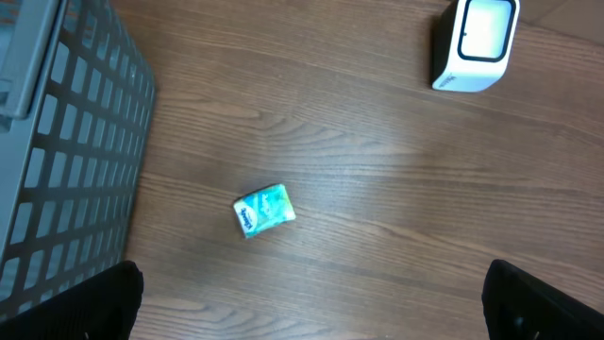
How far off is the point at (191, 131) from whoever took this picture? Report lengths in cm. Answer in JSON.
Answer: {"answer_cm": 44.1}
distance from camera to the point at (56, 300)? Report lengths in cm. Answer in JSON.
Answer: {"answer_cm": 6.6}
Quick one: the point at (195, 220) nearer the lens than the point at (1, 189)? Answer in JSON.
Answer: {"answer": false}
